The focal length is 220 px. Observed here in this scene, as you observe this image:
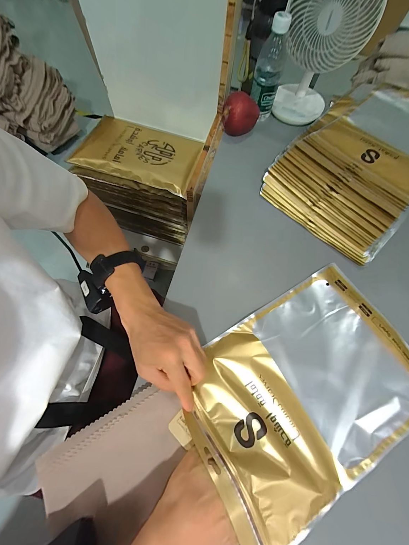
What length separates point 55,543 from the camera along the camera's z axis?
21.7 centimetres

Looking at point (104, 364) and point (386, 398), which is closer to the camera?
point (386, 398)

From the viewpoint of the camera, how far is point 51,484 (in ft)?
0.865

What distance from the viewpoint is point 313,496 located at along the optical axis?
26.3cm

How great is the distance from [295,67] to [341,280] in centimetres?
48.4

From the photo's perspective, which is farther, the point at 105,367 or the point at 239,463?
the point at 105,367

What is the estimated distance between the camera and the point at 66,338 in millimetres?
324

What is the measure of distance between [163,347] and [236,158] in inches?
17.50

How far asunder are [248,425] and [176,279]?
45.7 cm

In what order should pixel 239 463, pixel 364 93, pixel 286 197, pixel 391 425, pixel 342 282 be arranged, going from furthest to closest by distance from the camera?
pixel 364 93 → pixel 286 197 → pixel 342 282 → pixel 391 425 → pixel 239 463

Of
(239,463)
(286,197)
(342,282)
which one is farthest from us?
(286,197)

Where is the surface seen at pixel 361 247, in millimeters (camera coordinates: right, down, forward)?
(287, -45, 399)

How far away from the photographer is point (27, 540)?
738mm

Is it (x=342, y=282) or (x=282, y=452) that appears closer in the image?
(x=282, y=452)

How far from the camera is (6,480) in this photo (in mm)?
295

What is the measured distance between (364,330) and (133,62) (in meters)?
0.711

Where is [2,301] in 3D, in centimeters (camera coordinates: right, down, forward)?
(-21.8, 3.2, 23.6)

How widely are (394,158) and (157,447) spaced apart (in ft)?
2.274

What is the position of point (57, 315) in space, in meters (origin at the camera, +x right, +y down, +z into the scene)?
(-0.209, 0.062, 0.309)

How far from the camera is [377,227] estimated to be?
15.58 inches

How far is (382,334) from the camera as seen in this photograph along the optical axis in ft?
1.143

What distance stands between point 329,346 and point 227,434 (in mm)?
202

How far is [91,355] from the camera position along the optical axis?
15.21 inches
